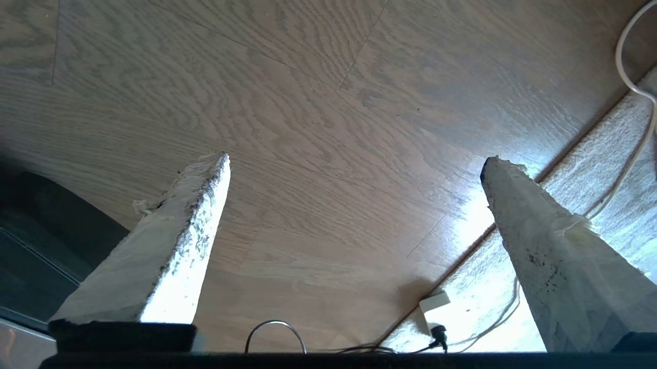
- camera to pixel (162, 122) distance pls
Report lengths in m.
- The camera is 0.404m from pixel (162, 122).
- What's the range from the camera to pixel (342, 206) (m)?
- I'd estimate 0.559m.
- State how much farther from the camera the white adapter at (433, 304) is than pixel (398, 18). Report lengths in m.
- Just about 0.413m.
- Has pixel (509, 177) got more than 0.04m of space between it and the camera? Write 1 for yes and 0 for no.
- 1
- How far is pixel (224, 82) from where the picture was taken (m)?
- Pixel (224, 82) sits about 0.392m away.
